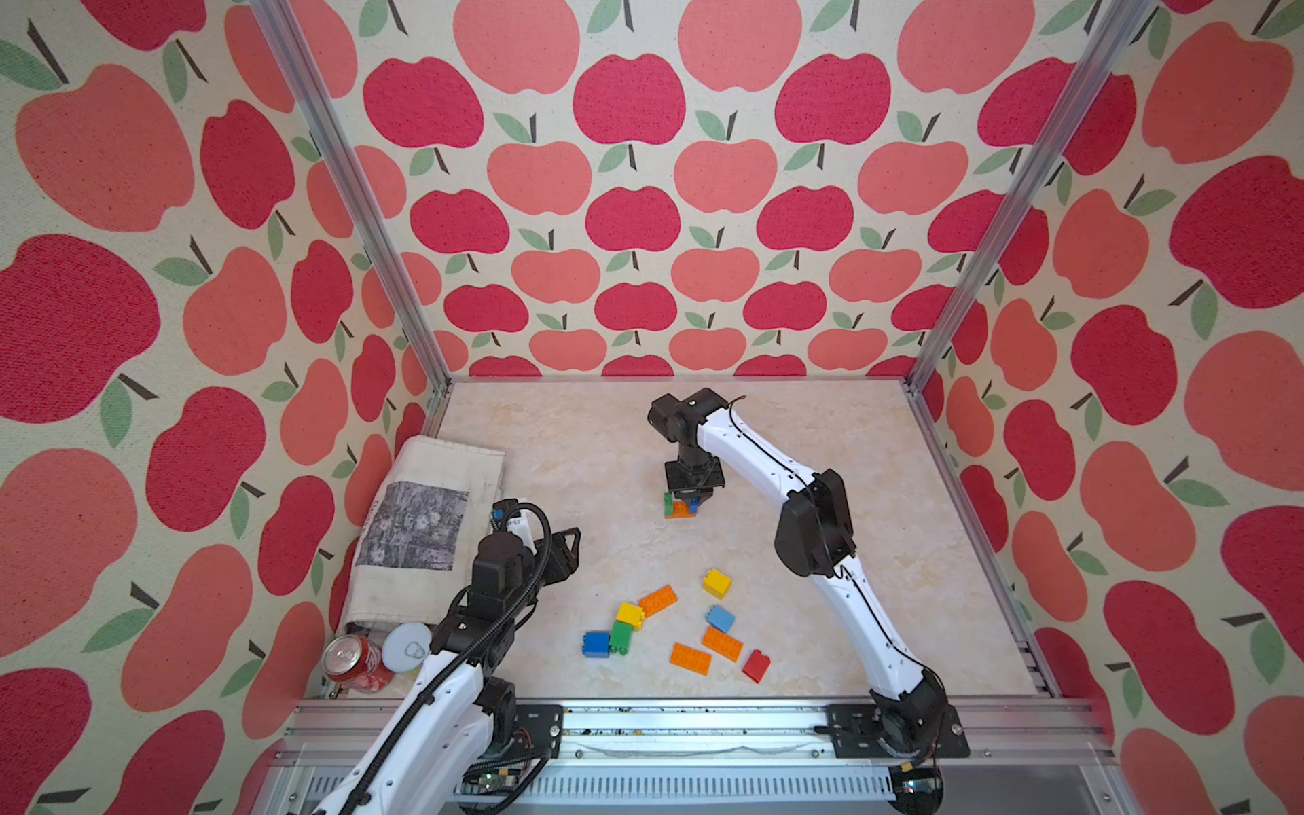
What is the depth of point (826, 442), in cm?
112.0
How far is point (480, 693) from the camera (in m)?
0.584
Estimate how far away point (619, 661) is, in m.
0.817
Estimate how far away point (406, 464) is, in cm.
98.2
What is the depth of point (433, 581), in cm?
86.6
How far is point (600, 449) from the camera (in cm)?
111.4
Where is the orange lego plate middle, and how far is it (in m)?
(715, 640), 0.834 m
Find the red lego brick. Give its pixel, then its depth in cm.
(756, 665), 80.6 cm
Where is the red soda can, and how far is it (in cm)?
(366, 661), 73.0 cm
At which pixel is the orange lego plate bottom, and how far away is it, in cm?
(692, 661), 81.2 cm
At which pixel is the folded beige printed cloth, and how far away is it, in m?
(427, 513), 0.927 m
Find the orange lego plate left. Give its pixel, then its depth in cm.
(661, 600), 88.0 cm
